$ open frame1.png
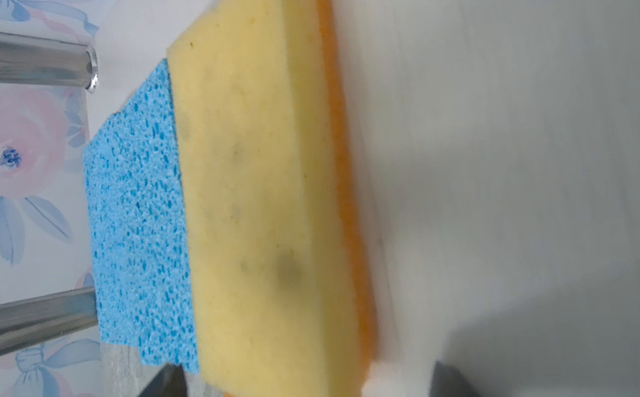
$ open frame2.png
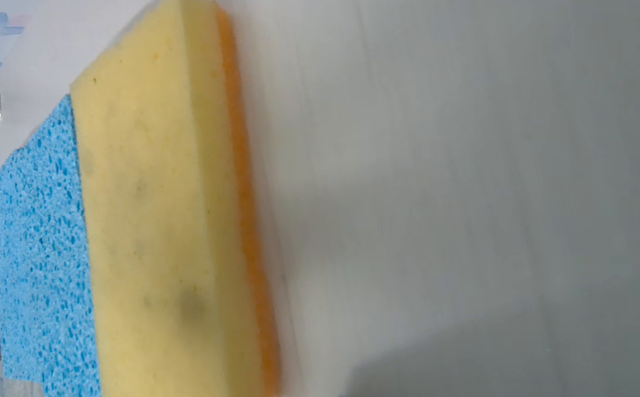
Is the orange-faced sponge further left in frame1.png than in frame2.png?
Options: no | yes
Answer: no
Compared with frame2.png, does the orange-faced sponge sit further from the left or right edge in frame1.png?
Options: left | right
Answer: left
